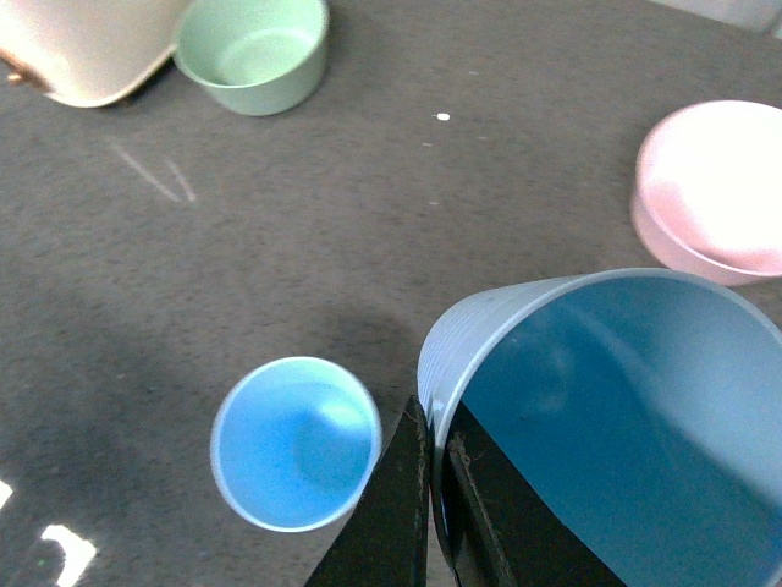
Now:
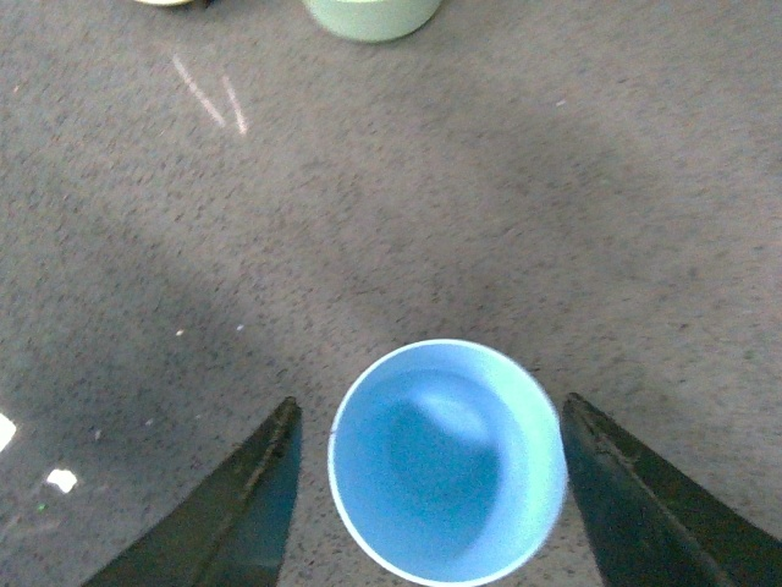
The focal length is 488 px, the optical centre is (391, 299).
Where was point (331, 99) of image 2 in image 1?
[237, 167]
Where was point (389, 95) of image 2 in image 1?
[284, 157]
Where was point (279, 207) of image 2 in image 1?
[197, 262]
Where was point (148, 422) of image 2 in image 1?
[97, 454]
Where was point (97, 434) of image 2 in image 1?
[54, 470]
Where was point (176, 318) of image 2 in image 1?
[116, 365]
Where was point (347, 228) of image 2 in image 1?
[254, 272]
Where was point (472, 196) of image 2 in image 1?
[355, 232]
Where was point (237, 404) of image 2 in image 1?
[169, 429]
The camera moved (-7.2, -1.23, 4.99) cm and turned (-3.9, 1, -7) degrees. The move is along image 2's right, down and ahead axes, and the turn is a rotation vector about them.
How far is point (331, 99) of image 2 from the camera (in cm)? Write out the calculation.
In image 1: (237, 167)
Lens distortion: small
With the camera's turn undone = (237, 167) rotated by (3.9, -1, 7) degrees = (244, 111)
Shift in x = 244 − 331 = -87 px
Pixels from centre = 244 − 391 = -147 px
Depth = (focal length × move right − pixels from centre × move ahead) / shift = (488 × (-7.2) − (-147) × 4.99) / (-87) = (-3513.6 − (-733.53)) / (-87) = -2780.07 / (-87) = 32.0 cm
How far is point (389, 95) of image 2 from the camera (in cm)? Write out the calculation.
In image 1: (284, 157)
Lens distortion: small
With the camera's turn undone = (284, 157) rotated by (3.9, -1, 7) degrees = (293, 107)
Shift in x = 293 − 389 = -96 px
Pixels from centre = 293 − 391 = -98 px
Depth = (focal length × move right − pixels from centre × move ahead) / shift = (488 × (-7.2) − (-98) × 4.99) / (-96) = (-3513.6 − (-489.02)) / (-96) = -3024.58 / (-96) = 31.5 cm
